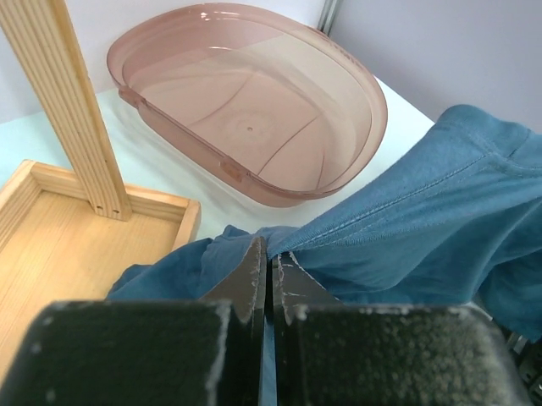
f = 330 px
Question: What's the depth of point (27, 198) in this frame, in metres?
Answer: 0.431 metres.

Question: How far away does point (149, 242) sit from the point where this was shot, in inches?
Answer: 17.7 inches.

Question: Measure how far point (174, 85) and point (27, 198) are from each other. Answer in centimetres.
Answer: 30.5 centimetres.

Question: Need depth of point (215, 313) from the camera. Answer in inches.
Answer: 1.5 inches.

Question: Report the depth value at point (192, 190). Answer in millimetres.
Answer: 514 millimetres.

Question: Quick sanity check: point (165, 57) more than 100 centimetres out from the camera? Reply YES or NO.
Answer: NO.

